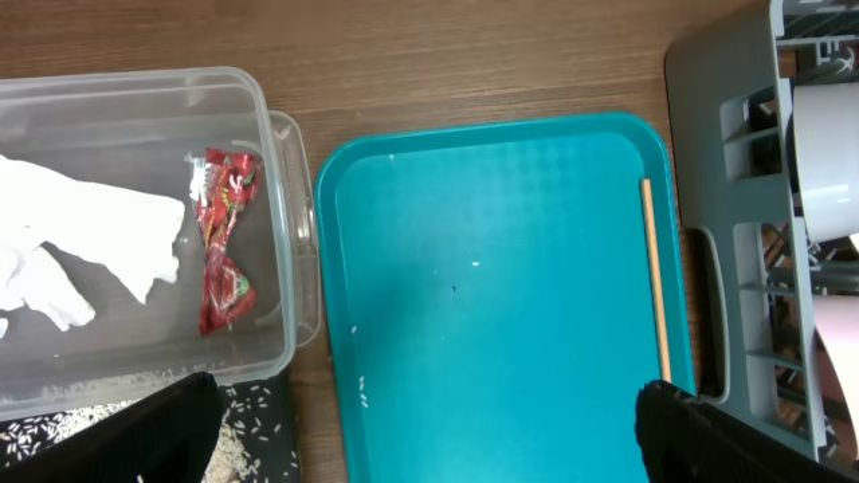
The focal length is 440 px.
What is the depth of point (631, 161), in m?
0.39
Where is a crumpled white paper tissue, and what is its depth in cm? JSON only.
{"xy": [81, 248], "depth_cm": 30.8}
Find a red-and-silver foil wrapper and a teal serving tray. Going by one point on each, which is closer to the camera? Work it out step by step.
Red-and-silver foil wrapper: pixel (220, 240), depth ≈ 30.5 cm
Teal serving tray: pixel (510, 295), depth ≈ 37.3 cm
Comparison: 30.5 < 37.3
Answer: red-and-silver foil wrapper
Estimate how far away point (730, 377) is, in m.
0.36
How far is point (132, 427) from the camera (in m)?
0.07
